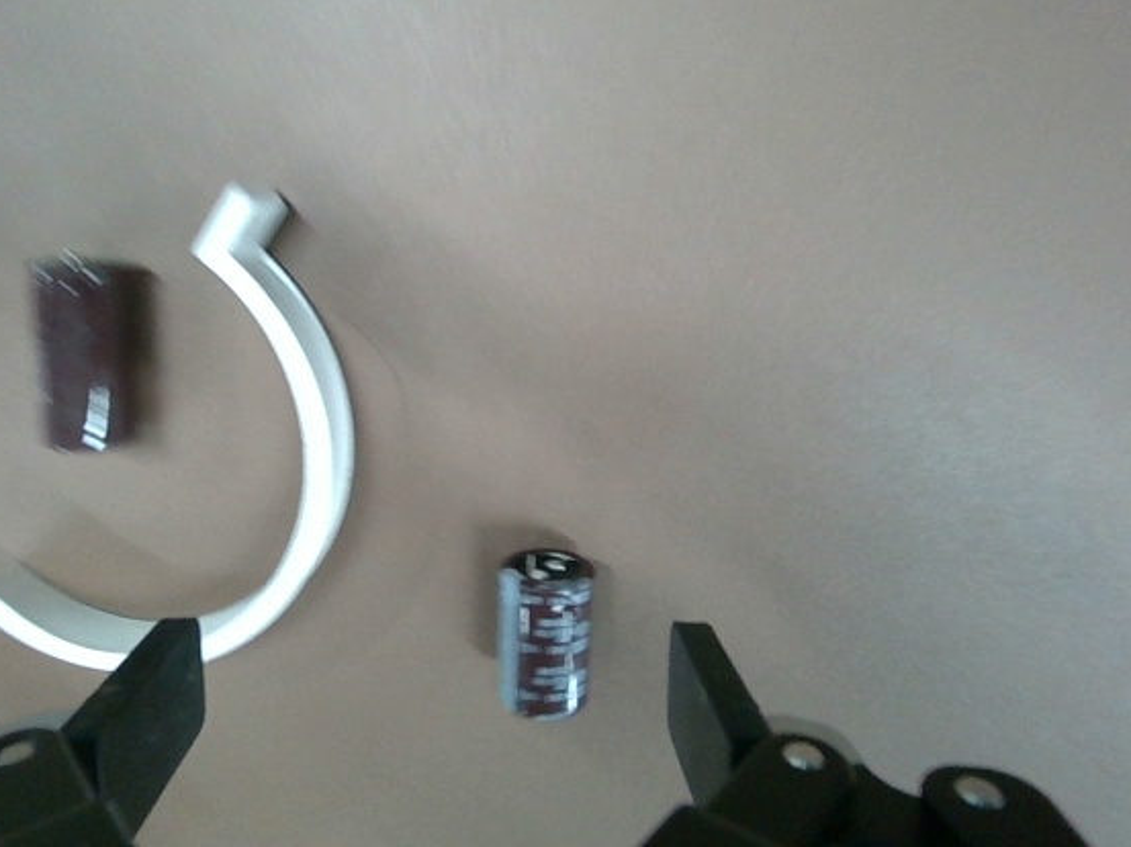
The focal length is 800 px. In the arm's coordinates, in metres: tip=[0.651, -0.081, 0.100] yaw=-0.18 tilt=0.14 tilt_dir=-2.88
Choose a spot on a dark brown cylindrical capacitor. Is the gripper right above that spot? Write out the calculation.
Dark brown cylindrical capacitor: at (545, 586)
Where the gripper would land: (494, 501)
Error right in the image ≈ 0.018 m
Error up in the image ≈ -0.020 m
Image right, in the arm's axes = (cos(yaw), sin(yaw)) = (cos(-0.18), sin(-0.18)) = (0.984, -0.179)
Image up, in the arm's axes = (-sin(yaw), cos(yaw)) = (0.179, 0.984)
Move = error right × image right + error up × image up = 0.018 × (0.984, -0.179) + (-0.020) × (0.179, 0.984) = (0.014, -0.023) m
Target = tip + move = (0.651, -0.081) + (0.014, -0.023) = (0.665, -0.104) m
Distance to move = √(0.014² + (-0.023)²) = 0.027 m
Lined up (within 0.02 m)? 0.027 ≥ 0.02, so no
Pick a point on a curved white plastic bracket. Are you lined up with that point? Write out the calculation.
Curved white plastic bracket: at (31, 610)
Where the gripper would land: (494, 501)
Error right in the image ≈ -0.168 m
Error up in the image ≈ -0.040 m
Image right, in the arm's axes = (cos(yaw), sin(yaw)) = (cos(-0.18), sin(-0.18)) = (0.984, -0.179)
Image up, in the arm's axes = (-sin(yaw), cos(yaw)) = (0.179, 0.984)
Move = error right × image right + error up × image up = -0.168 × (0.984, -0.179) + (-0.040) × (0.179, 0.984) = (-0.172, -0.009) m
Target = tip + move = (0.651, -0.081) + (-0.172, -0.009) = (0.479, -0.090) m
Distance to move = √((-0.172)² + (-0.009)²) = 0.172 m
Lined up (within 0.02 m)? 0.172 ≥ 0.02, so no
